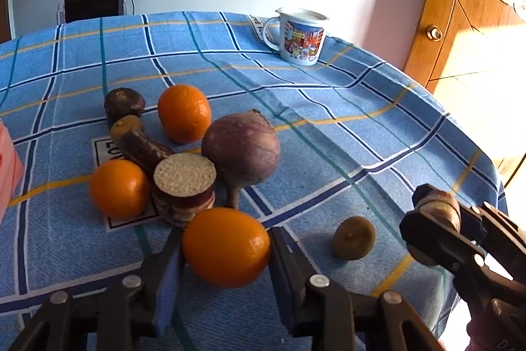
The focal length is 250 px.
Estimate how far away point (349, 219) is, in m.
0.134
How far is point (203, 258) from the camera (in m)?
0.098
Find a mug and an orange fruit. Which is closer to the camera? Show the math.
Mug: at (302, 32), depth: about 36.9 cm
Orange fruit: at (224, 244), depth: about 9.7 cm
Comparison: 9.7 < 36.9
Answer: orange fruit
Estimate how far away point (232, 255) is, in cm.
9.6
